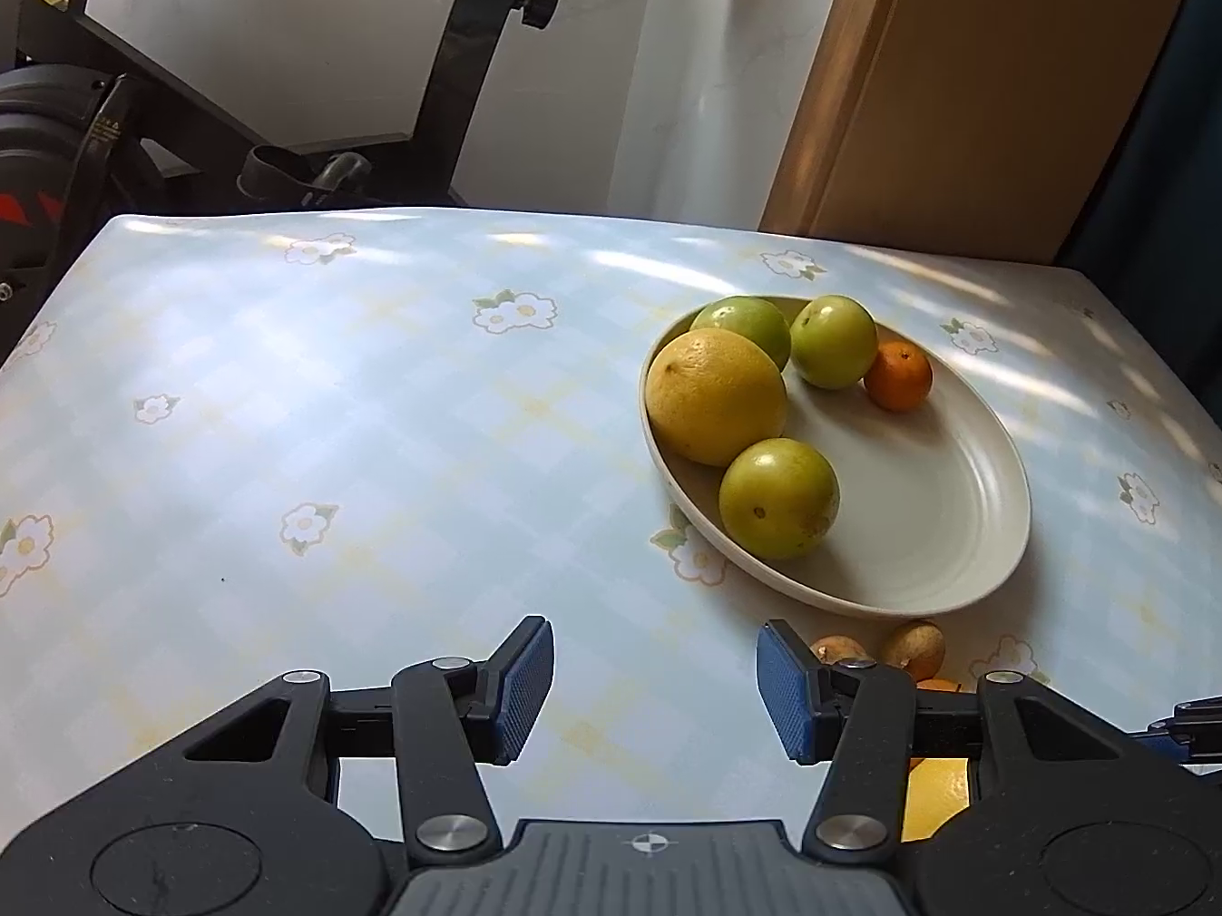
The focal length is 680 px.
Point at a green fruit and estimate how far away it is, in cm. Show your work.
Position in the image: (777, 491)
Edge pixels: (779, 438), (779, 559)
Size in pixels = 559 − 438 = 121 px
True size ≈ 4.5 cm
Distance from the camera = focal length × true size / size in pixels = 680 × 4.5 / 121 = 25.3 cm
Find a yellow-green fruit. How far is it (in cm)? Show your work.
Position in the image: (711, 388)
Edge pixels: (653, 428), (771, 361)
Size in pixels = √((771 − 653)² + (428 − 361)²) = 136 px
True size ≈ 5.5 cm
Distance from the camera = focal length × true size / size in pixels = 680 × 5.5 / 136 = 27.5 cm
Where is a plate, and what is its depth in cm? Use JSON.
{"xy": [933, 519], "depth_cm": 30.7}
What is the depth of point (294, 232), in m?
0.370
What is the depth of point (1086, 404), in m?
0.421
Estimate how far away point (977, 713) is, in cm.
8.9
